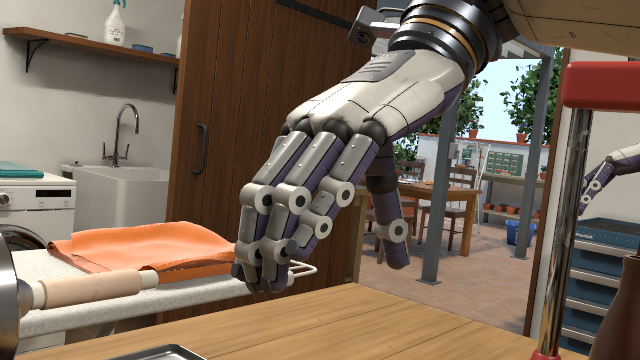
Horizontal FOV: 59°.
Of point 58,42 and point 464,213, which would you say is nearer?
point 58,42

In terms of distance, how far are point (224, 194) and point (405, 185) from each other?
12.023 feet

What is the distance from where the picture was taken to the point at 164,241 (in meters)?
1.22

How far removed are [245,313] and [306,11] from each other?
1.90 m

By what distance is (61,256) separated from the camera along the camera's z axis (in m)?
1.07

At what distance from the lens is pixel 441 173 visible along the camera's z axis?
478.3cm

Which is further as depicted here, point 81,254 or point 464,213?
point 464,213

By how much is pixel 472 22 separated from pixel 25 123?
9.580ft

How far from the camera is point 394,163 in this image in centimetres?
37.6

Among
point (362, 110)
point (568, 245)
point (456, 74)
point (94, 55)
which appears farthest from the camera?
point (94, 55)

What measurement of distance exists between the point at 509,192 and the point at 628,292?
9215mm

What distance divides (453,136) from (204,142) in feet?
10.14

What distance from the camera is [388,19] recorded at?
5.39 m

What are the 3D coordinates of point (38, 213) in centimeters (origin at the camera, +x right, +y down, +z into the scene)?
(-117.3, 14.0, 235.2)

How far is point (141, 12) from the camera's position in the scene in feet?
10.52

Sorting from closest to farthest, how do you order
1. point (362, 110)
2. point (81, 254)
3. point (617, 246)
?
point (362, 110) < point (81, 254) < point (617, 246)

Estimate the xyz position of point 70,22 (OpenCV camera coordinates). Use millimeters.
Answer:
(-1286, -812, 2910)

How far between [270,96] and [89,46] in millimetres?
1010

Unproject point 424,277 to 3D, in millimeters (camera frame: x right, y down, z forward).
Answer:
(903, 843, 4878)

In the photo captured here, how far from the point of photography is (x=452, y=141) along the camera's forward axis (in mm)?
4788

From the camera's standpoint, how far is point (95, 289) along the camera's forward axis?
1.607 feet

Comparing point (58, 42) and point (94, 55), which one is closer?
point (58, 42)

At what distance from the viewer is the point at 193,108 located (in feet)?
7.01
